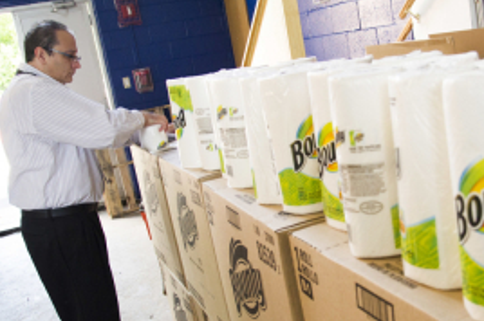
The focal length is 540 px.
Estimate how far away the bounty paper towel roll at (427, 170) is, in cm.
68.0
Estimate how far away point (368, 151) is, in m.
0.79
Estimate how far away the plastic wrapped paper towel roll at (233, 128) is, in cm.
123.1
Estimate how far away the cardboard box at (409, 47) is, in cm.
154.6
